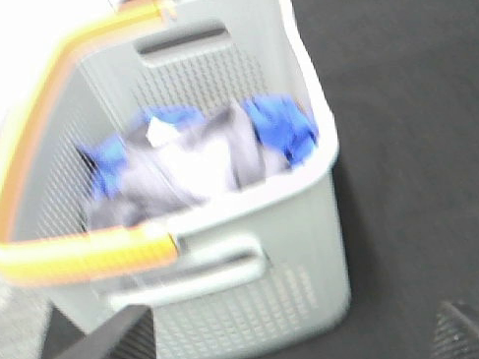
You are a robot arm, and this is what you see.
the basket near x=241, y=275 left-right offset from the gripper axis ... Left 3.4 centimetres
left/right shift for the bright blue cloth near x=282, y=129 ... Left 0.5 centimetres
